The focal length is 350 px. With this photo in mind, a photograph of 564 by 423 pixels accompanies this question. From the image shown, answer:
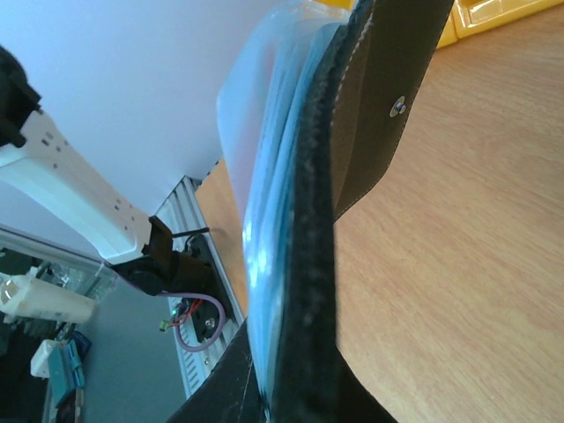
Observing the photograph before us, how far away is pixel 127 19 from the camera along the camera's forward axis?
1.936 feet

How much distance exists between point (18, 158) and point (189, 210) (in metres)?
0.399

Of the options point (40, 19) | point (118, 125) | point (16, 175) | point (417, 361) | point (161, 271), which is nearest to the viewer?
point (417, 361)

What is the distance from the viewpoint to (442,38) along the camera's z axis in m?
0.391

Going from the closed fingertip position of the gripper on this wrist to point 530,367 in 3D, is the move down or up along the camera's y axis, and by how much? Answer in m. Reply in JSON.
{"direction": "down", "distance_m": 0.078}

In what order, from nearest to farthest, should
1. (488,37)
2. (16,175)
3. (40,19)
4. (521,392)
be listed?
(521,392)
(16,175)
(488,37)
(40,19)

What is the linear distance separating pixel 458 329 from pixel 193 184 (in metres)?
0.617

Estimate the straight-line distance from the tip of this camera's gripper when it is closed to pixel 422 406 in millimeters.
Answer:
247

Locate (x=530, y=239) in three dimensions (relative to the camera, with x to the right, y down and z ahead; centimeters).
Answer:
(20.1, 2.4, 27.5)

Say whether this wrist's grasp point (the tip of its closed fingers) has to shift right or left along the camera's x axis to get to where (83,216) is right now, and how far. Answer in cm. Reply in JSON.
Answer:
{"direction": "left", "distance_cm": 21.9}

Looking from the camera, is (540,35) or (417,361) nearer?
(417,361)

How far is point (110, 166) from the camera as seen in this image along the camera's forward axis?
2.334ft

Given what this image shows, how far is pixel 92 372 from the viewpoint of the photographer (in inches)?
26.95

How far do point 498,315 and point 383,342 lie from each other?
9.9cm

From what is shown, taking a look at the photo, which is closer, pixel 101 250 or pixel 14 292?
pixel 101 250

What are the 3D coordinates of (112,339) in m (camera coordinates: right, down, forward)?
(-0.334, 0.261, 0.686)

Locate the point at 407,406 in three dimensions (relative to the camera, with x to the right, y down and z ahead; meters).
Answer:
(0.105, 0.163, 0.282)

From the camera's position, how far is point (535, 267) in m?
0.264

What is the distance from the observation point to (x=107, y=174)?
717mm

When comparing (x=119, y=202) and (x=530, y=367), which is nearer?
(x=530, y=367)

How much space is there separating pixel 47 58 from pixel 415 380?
70.1 centimetres

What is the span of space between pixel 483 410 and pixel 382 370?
0.271ft

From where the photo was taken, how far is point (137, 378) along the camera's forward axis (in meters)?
0.567

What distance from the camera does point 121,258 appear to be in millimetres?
439

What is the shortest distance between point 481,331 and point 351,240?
16.0cm

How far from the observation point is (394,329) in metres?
0.318

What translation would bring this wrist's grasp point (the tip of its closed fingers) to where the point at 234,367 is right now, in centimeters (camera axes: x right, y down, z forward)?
(-0.9, -0.5, -3.2)
